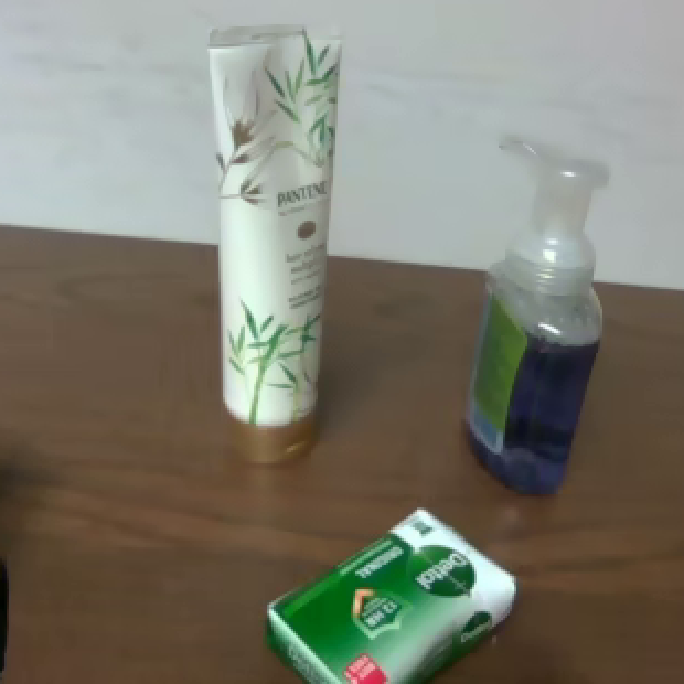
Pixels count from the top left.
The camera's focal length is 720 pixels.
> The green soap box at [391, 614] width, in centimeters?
around 5.1cm
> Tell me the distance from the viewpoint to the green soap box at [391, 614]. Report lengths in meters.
around 0.265m
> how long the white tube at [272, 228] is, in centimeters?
around 21.0cm
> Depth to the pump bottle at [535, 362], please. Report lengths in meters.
around 0.335m
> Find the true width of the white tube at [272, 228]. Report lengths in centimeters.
around 5.1cm
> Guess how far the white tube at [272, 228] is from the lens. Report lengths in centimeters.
around 31.3cm
